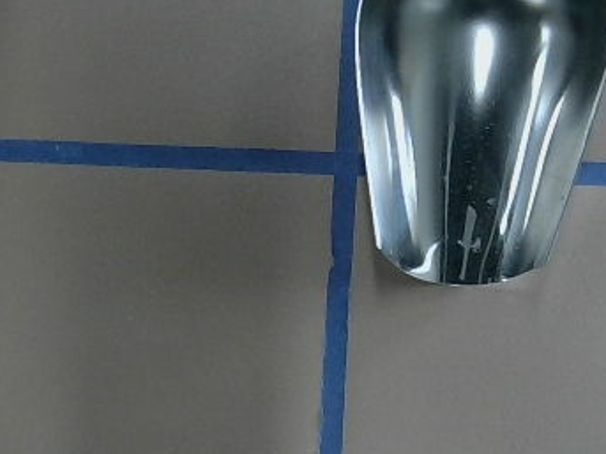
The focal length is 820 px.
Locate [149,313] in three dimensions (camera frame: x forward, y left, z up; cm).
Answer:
(35.6, 6.7, -3.8)

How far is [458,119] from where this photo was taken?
1.048 ft

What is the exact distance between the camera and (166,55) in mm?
364

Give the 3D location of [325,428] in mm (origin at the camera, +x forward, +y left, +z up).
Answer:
(346, -10, -86)

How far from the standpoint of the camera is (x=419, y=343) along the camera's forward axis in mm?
345

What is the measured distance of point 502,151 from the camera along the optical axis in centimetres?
31.8

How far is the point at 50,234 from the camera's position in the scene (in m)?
0.363

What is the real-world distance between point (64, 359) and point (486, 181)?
19.6cm

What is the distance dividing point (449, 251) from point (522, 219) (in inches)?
1.23

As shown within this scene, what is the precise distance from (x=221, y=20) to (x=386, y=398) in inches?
7.02

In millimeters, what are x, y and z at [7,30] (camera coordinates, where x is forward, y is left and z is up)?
(371, 130, 86)

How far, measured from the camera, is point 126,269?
35.9 centimetres

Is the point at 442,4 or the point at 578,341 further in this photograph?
the point at 578,341

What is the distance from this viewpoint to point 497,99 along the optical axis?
0.315 meters

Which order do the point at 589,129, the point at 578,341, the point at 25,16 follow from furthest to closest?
1. the point at 25,16
2. the point at 578,341
3. the point at 589,129

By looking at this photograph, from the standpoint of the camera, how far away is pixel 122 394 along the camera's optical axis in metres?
0.355

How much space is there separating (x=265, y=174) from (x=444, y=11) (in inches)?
3.96

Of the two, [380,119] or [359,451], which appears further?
[359,451]

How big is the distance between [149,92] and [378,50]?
106 millimetres

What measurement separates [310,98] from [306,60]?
0.016 m

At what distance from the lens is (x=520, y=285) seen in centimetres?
34.2

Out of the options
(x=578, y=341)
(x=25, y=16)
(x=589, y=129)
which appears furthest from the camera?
(x=25, y=16)
